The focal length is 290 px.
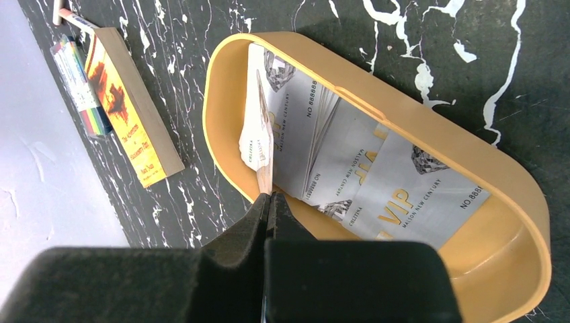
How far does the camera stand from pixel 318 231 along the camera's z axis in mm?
189

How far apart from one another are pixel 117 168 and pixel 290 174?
44.3cm

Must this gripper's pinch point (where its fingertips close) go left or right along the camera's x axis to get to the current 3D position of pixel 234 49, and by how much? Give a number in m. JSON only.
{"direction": "left", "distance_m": 0.020}

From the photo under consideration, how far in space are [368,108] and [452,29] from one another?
0.051m

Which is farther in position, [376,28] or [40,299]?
[376,28]

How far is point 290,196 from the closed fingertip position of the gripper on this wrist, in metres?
0.053

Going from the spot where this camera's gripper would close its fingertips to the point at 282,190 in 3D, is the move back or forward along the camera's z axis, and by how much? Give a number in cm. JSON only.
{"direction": "forward", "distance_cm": 5.3}

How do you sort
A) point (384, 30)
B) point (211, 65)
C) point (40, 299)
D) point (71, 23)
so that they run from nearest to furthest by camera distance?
1. point (40, 299)
2. point (384, 30)
3. point (211, 65)
4. point (71, 23)

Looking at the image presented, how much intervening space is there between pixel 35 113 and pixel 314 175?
0.672 m

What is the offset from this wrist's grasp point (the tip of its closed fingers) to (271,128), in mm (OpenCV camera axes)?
(0, -38, 16)

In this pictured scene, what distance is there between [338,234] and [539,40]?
138 millimetres

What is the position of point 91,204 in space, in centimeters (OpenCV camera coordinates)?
(-44.8, 9.2, 66.8)

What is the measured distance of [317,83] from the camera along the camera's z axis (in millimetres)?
152

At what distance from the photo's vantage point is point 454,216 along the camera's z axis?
5.79 inches

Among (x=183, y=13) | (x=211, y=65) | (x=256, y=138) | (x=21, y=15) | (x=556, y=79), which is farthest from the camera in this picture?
(x=21, y=15)

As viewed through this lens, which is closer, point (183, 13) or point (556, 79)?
point (556, 79)

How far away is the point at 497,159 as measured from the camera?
11.9cm

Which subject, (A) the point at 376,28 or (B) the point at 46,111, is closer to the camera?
(A) the point at 376,28

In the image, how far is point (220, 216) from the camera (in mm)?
328

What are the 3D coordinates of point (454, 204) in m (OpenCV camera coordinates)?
(0.085, 0.020, 0.145)

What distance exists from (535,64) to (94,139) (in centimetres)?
63.3

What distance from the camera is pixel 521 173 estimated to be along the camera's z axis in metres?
0.118

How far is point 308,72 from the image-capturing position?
13.0cm

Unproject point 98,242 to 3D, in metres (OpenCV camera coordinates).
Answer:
(-0.442, 0.184, 0.682)

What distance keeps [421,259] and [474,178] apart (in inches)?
3.51

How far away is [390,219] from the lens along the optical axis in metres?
0.170

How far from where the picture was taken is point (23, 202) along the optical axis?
0.579m
